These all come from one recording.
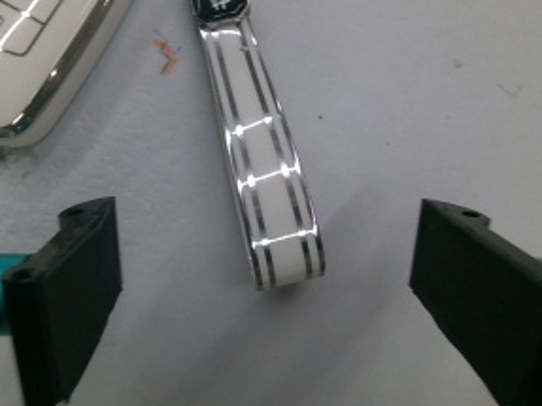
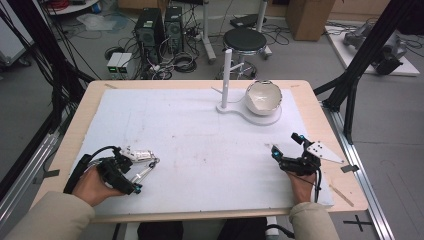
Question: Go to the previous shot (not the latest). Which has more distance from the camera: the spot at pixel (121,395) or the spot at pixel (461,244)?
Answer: spot at pixel (121,395)

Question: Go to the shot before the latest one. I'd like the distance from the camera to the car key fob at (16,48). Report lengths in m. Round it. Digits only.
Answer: 0.10

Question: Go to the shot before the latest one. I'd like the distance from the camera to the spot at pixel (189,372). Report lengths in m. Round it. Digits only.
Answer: 0.12

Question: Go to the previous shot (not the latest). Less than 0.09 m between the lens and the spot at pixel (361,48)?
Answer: no

